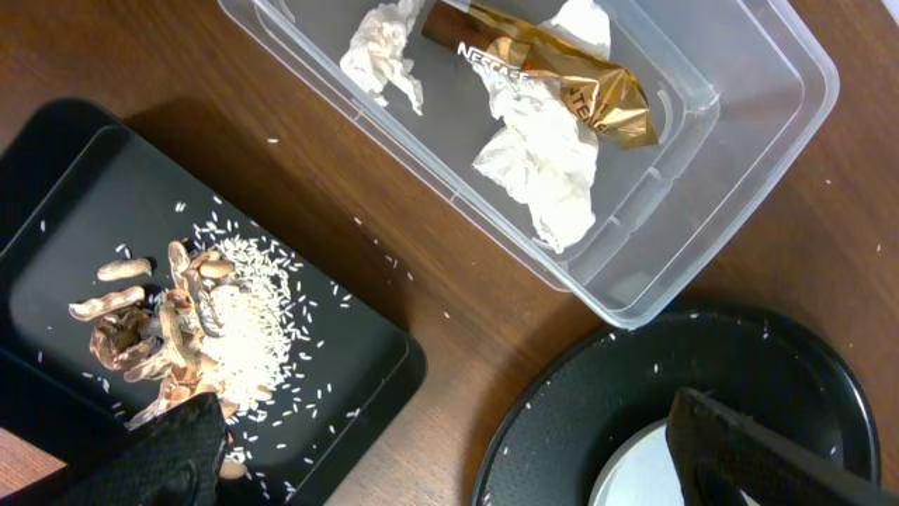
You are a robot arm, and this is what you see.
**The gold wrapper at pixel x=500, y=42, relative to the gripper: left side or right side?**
right

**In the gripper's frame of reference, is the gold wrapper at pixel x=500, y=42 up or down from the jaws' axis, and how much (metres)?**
up 0.066

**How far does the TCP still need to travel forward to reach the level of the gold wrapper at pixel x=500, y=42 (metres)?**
0.239

